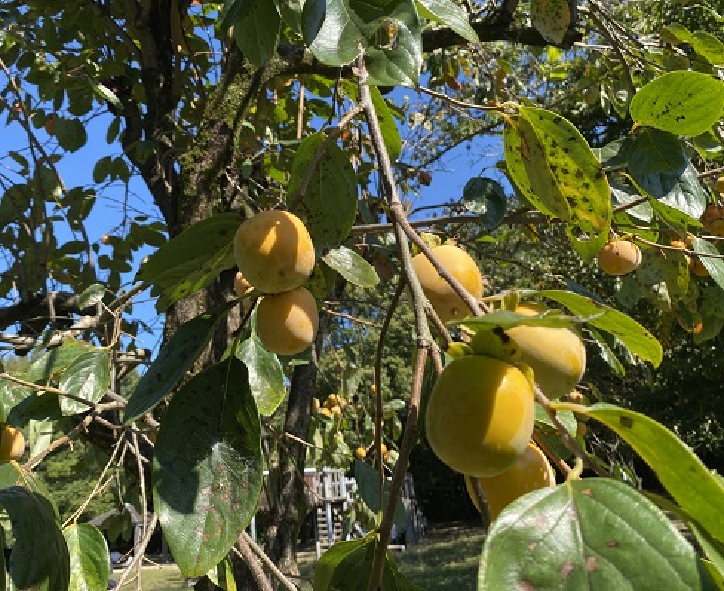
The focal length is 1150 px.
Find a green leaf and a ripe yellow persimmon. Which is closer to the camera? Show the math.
Green leaf: pixel (208, 467), depth: about 71.2 cm
Ripe yellow persimmon: pixel (479, 415), depth: about 55.2 cm
Comparison: 55.2 < 71.2
Closer: ripe yellow persimmon
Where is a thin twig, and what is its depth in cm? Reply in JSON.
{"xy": [321, 153], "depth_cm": 74.8}
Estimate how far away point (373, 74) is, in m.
0.773
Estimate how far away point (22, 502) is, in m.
0.755
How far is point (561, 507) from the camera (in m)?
0.540
